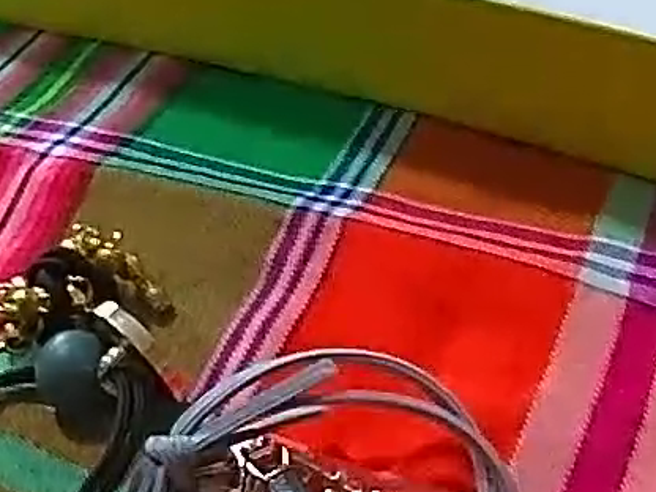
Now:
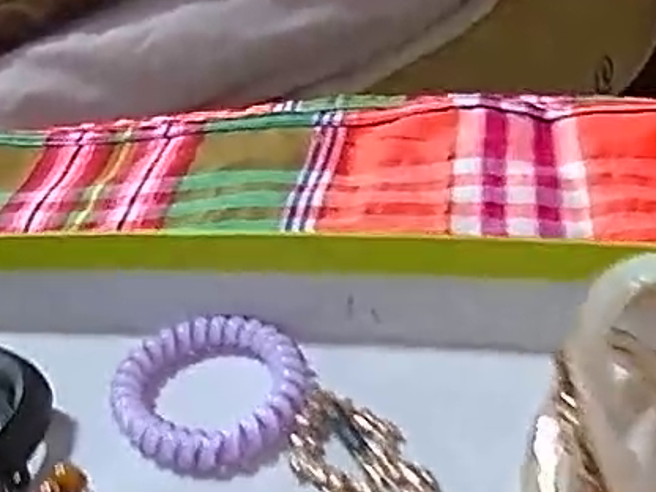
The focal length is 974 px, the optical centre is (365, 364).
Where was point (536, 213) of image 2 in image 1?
out of view
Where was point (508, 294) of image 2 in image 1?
out of view
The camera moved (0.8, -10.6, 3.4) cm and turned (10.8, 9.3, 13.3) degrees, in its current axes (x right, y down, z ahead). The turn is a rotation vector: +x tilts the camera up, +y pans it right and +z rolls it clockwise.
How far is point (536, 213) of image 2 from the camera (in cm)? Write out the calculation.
Same point in image 1: out of view, so can't triangulate
Depth by eye ~ 29.0 cm
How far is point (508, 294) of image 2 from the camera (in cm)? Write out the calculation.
Same point in image 1: out of view, so can't triangulate
Depth by eye ~ 24.3 cm
